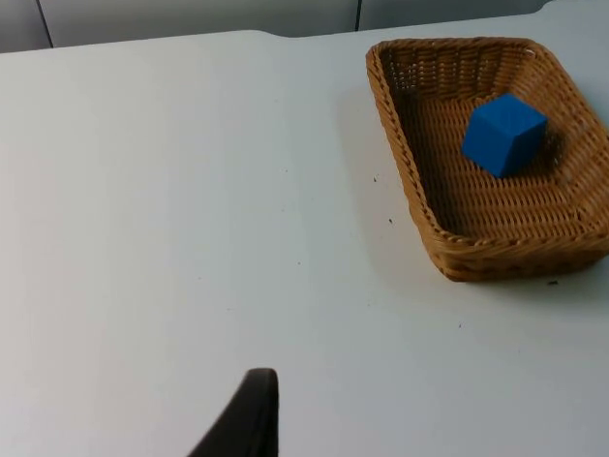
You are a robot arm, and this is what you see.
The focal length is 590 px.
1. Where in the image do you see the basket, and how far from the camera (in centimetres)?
(x=408, y=170), 48.7 cm
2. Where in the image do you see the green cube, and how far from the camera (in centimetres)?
I can't answer that: there isn't a green cube in the photo.
